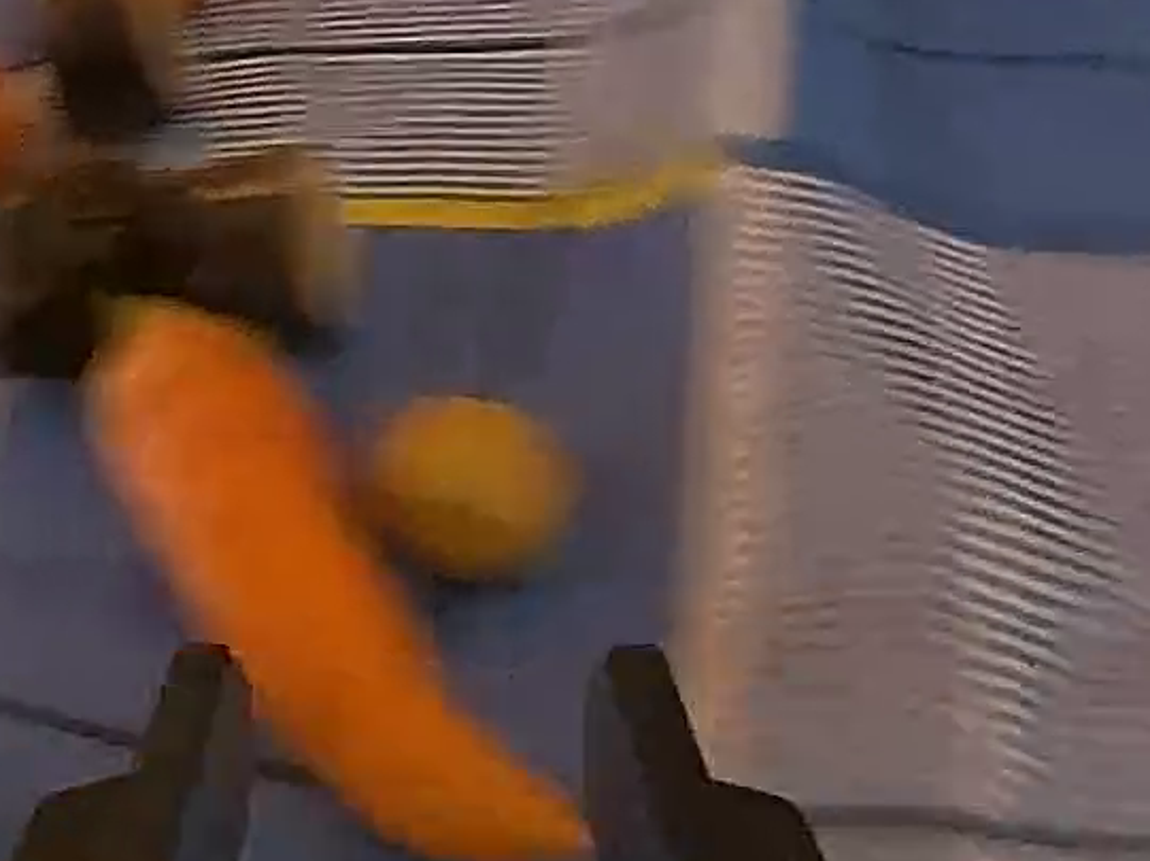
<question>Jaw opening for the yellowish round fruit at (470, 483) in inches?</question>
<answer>1.1in</answer>
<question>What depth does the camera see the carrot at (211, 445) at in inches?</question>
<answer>7.2in</answer>
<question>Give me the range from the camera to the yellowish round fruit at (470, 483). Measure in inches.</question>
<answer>7.0in</answer>
